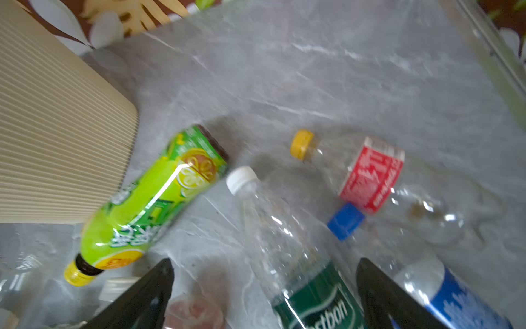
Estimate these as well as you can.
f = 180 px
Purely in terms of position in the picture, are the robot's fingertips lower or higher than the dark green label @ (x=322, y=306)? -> Higher
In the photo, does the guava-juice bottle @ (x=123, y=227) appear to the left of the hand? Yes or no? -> Yes
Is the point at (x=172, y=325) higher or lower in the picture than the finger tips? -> Lower
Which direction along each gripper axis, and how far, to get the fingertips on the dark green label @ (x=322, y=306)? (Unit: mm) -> Right 41 millimeters; down 50 millimeters; forward 10 millimeters
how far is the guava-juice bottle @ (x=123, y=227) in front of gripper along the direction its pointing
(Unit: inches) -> 2.9 inches
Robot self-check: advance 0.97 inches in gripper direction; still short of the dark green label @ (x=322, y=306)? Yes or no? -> No
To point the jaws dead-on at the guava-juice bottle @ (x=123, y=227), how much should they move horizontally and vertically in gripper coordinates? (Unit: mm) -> Left 139 millimeters; down 47 millimeters
